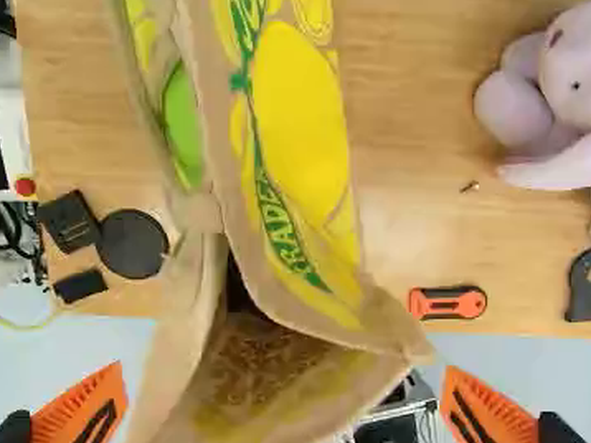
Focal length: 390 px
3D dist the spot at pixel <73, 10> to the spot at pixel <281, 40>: 0.26 metres
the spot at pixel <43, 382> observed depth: 1.25 metres
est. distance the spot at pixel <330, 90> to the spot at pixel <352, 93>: 0.08 metres
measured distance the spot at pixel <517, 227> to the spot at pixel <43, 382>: 1.47 metres
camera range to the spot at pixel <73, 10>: 0.45 metres
